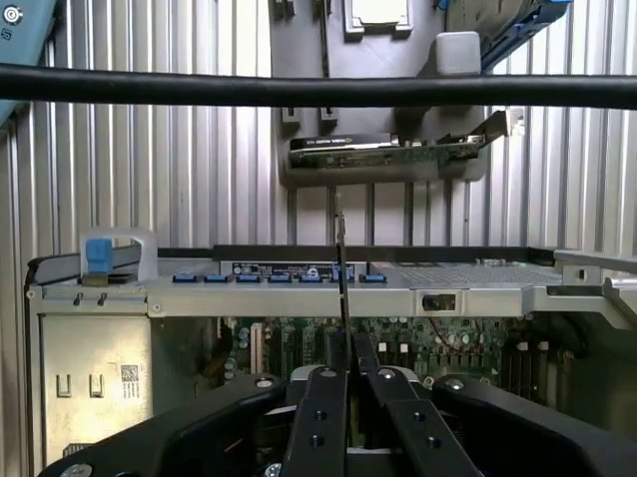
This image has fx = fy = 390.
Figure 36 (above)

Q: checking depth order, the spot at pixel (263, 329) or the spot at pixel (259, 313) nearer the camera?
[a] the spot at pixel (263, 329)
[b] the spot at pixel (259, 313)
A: b
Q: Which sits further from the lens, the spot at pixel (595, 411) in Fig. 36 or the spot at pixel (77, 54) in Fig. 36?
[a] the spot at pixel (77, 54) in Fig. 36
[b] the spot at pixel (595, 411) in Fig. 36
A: a
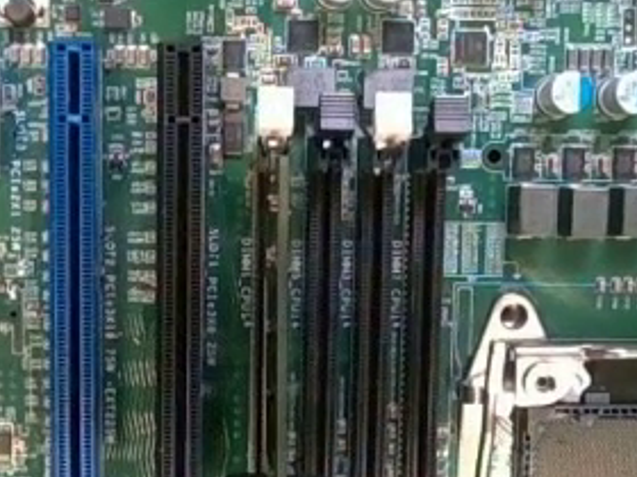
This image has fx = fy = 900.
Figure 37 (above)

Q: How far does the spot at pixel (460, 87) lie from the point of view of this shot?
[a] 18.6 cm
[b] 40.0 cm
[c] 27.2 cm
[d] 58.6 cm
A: a
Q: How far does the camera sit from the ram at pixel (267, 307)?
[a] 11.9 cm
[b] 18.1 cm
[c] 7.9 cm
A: b
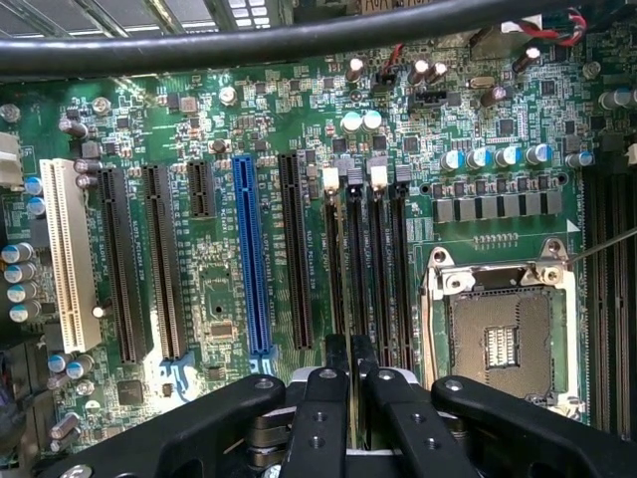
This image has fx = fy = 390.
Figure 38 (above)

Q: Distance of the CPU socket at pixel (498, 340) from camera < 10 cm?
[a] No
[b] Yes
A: a
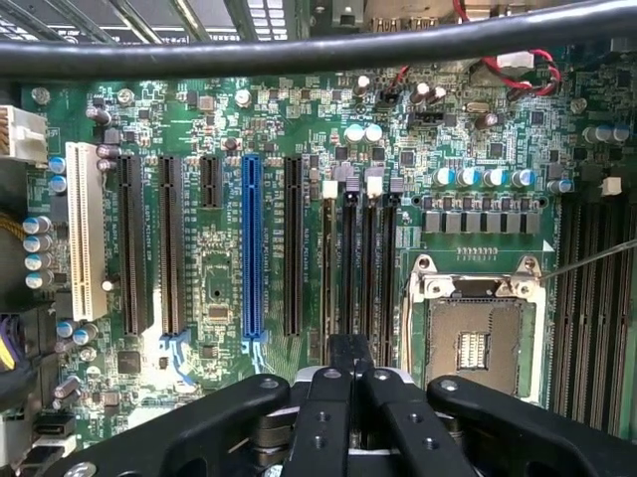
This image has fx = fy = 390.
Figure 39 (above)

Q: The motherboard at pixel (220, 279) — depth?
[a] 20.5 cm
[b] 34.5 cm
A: a
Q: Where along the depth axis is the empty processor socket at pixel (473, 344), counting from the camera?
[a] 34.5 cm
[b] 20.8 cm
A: b
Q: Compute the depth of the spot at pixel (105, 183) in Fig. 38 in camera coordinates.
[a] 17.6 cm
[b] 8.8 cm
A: a
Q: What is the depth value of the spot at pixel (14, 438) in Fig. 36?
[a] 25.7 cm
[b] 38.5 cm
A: b
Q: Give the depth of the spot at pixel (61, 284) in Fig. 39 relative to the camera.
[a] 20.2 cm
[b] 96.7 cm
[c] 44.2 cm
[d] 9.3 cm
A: a
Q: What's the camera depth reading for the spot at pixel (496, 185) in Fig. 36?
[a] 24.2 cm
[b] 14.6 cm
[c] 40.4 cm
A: c
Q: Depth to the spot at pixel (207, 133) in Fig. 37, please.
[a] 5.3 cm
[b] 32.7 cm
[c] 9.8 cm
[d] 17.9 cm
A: d
